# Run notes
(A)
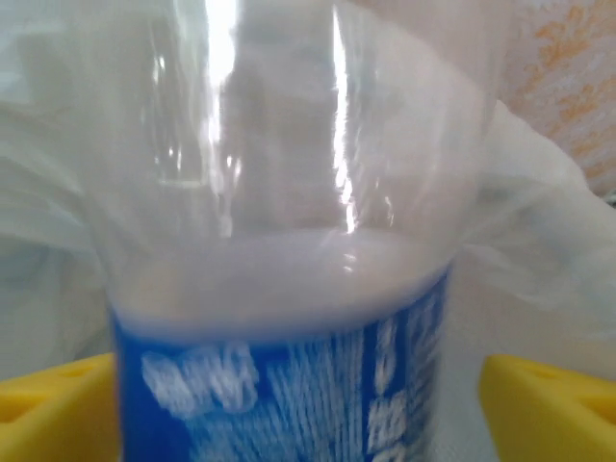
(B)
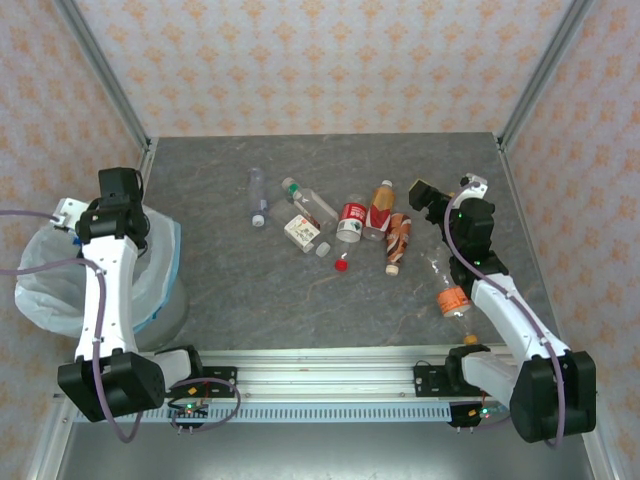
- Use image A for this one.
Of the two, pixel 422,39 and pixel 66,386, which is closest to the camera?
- pixel 66,386
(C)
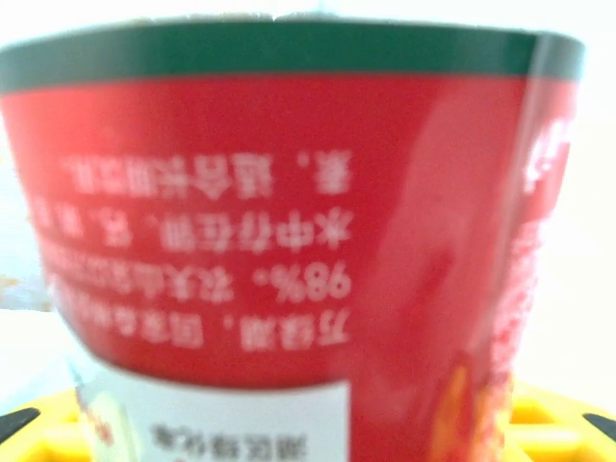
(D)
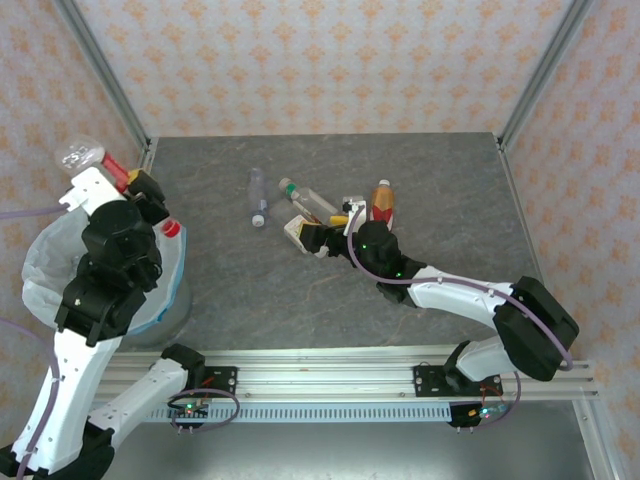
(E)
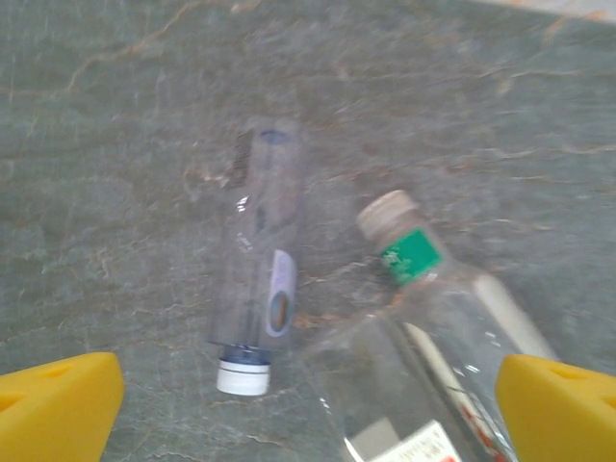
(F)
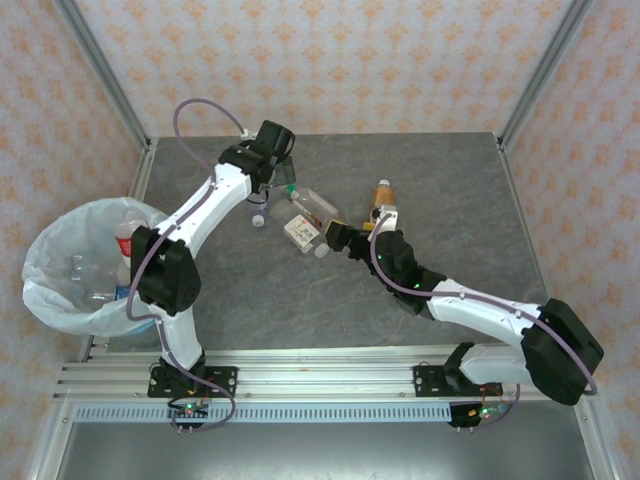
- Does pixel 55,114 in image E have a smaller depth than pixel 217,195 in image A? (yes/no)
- no
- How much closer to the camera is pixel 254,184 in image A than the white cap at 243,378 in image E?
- 8.2 centimetres
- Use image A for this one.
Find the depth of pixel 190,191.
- roughly 14.9 centimetres
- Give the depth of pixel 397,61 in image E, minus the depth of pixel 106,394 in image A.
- 24.3 centimetres
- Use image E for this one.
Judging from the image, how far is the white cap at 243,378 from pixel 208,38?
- roughly 28.3 centimetres
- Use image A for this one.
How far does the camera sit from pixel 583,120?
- roughly 31.5 centimetres
